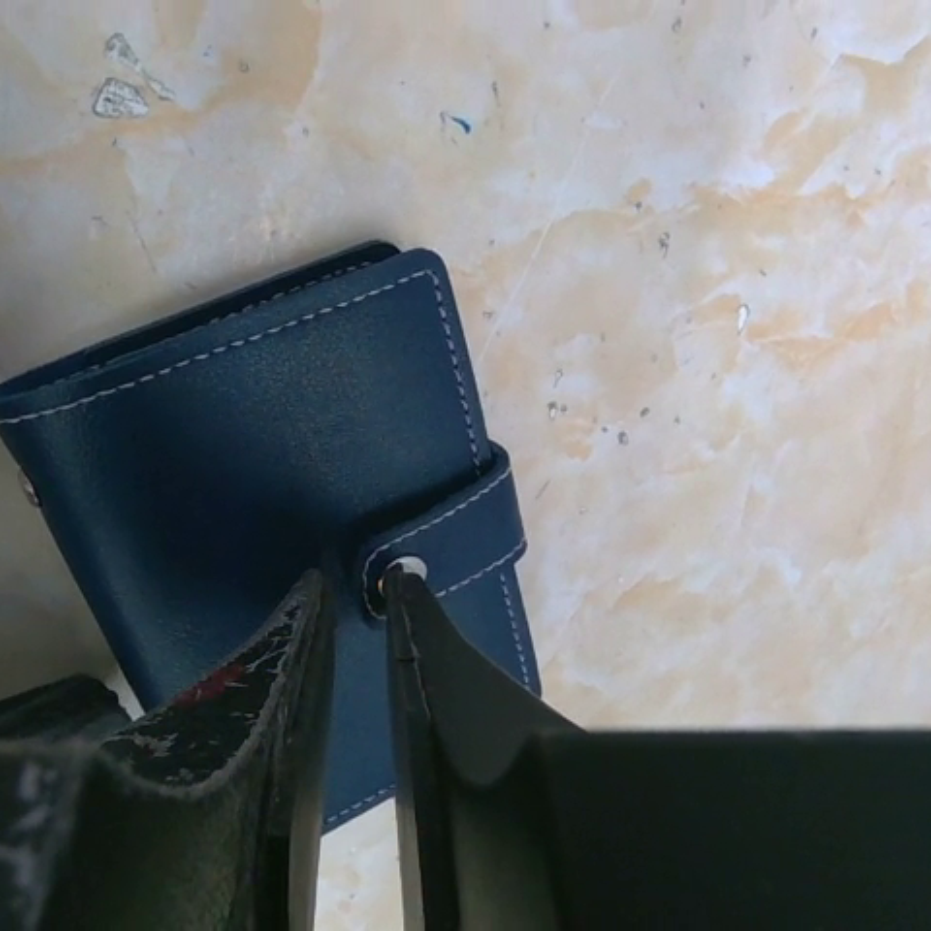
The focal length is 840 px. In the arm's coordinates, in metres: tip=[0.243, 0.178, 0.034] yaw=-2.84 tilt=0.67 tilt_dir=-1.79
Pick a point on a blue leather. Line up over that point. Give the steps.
Blue leather: at (249, 441)
Where the gripper would land: (354, 578)
Offset right in the image ≈ -0.018 m
Offset up in the image ≈ 0.027 m
Image right, in the arm's axes = (cos(yaw), sin(yaw)) = (cos(-2.84), sin(-2.84)) = (-0.955, -0.297)
Image up, in the arm's axes = (-sin(yaw), cos(yaw)) = (0.297, -0.955)
Move = offset right × image right + offset up × image up = -0.018 × (-0.955, -0.297) + 0.027 × (0.297, -0.955) = (0.025, -0.020) m
Goal = tip + move = (0.243, 0.178) + (0.025, -0.020) = (0.268, 0.158) m
Distance to move = √(0.025² + (-0.020)²) = 0.032 m
Lined up to begin with (within 0.02 m)? 0.032 ≥ 0.02, so no
